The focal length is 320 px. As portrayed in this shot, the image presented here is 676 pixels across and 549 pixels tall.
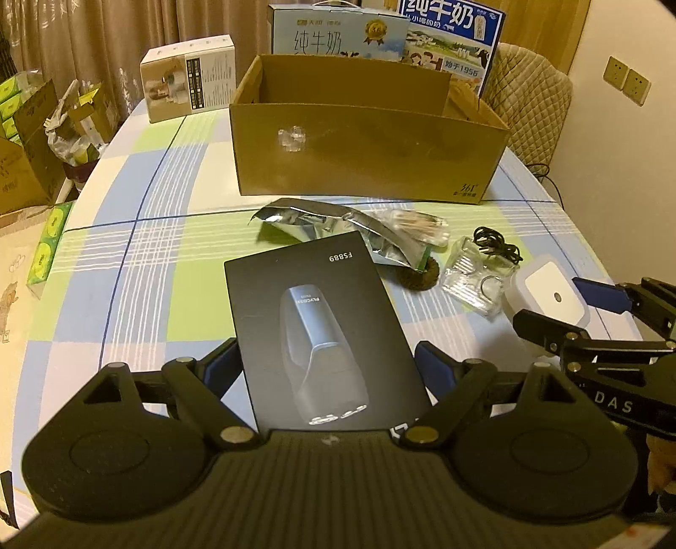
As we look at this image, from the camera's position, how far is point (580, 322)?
15.8 centimetres

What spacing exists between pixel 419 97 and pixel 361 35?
0.590 feet

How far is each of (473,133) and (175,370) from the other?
0.368 m

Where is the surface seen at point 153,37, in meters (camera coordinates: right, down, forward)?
(-0.813, -1.062, 0.981)

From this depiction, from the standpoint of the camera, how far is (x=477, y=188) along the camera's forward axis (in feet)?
1.272

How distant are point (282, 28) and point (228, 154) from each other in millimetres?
267

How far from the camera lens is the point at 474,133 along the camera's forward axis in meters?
0.318

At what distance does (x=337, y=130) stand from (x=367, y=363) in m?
0.263

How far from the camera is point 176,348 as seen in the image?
25.2 cm

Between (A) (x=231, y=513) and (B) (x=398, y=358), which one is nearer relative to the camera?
(A) (x=231, y=513)

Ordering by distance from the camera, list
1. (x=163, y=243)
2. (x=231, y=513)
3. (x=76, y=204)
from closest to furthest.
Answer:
(x=231, y=513) < (x=163, y=243) < (x=76, y=204)

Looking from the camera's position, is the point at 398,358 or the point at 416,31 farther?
the point at 416,31

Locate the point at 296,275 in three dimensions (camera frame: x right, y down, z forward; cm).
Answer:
(-1.6, 0.4, 15.3)

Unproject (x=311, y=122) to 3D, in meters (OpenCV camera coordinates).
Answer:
(-0.019, -0.153, 0.305)

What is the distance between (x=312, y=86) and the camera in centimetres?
45.6

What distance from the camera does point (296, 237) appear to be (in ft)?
1.081

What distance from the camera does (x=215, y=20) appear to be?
1.023 m

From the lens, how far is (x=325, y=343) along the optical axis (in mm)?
135

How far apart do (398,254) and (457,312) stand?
89 mm

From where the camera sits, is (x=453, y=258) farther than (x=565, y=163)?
No

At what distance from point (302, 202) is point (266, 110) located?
10.5cm

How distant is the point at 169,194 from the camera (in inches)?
14.89

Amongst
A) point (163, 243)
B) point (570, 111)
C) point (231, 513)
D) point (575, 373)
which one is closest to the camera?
point (231, 513)
